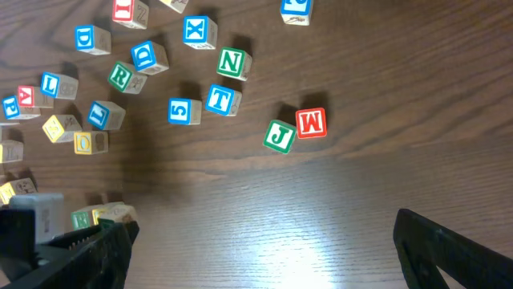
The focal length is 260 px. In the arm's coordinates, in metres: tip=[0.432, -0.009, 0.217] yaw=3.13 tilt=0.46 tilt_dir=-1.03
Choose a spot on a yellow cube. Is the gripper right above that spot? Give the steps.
Yellow cube: at (61, 125)
Going straight down, the gripper lands at: (301, 164)
Offset right in the picture ≈ -0.332 m
Offset up in the picture ≈ 0.046 m
Picture right, in the arm's axes = (cos(yaw), sin(yaw)) = (cos(3.13), sin(3.13)) = (-1.000, 0.012)
Picture up, in the arm's axes = (-sin(yaw), cos(yaw)) = (-0.012, -1.000)
Move = offset right · picture right + offset up · picture up = -0.332 · (-1.000, 0.012) + 0.046 · (-0.012, -1.000) = (0.331, -0.050) m
Goal = tip + move = (0.432, -0.009) + (0.331, -0.050) = (0.763, -0.059) m
Length of the move = √(0.331² + (-0.050)²) = 0.335 m
Lined up (within 0.02 m)? 0.335 ≥ 0.02, so no
